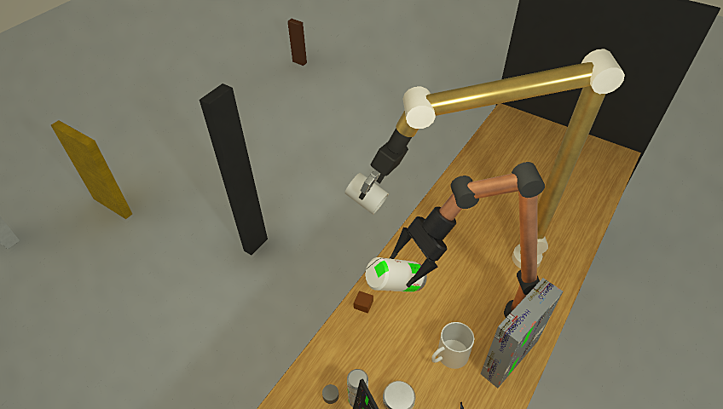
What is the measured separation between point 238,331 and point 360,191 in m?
1.369

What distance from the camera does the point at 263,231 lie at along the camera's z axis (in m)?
2.715

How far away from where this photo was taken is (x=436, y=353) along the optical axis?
1.368 meters

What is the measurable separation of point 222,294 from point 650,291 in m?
2.112

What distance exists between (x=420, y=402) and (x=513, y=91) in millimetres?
822

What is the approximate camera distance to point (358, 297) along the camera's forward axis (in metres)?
1.541

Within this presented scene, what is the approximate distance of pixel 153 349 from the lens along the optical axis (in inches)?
93.22

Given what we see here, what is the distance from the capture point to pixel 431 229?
1.197 meters

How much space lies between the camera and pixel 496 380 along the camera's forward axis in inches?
53.75

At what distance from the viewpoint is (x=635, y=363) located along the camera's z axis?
2.301m

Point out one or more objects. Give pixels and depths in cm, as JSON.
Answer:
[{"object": "jar", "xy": [393, 275], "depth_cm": 122.6}, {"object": "can", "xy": [398, 395], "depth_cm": 134.0}, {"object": "mug", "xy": [454, 341], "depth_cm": 147.5}]

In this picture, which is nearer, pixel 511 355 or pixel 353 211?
pixel 511 355

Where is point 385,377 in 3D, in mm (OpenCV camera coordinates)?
(66, 472, 1409)

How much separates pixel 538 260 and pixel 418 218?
1.902ft

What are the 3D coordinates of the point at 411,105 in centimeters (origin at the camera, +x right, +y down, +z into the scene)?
(11.4, -22.7, 118.1)

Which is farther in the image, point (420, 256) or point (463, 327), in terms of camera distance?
point (420, 256)

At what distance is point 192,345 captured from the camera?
238.0 centimetres

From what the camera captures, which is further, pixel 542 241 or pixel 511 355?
pixel 542 241
